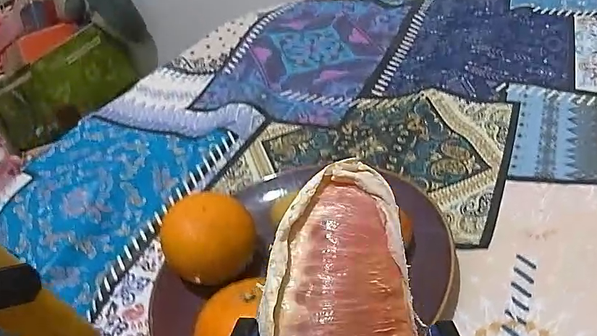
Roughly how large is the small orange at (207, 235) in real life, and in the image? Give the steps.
Physical span ≈ 5.9 cm
Edges: (201, 283), (214, 192)
Span in pixels = √((214 - 201)² + (283 - 192)²) = 92 px
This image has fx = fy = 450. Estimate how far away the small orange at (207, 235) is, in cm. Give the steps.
Distance from the camera = focal length · physical span / span in pixels = 450 · 5.9 / 92 = 28.9 cm
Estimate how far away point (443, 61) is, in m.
0.444
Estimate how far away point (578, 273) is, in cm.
23.8
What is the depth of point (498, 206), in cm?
30.1
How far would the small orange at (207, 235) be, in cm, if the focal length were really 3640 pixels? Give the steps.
Distance from the camera = focal length · physical span / span in pixels = 3640 · 5.9 / 92 = 233.4 cm
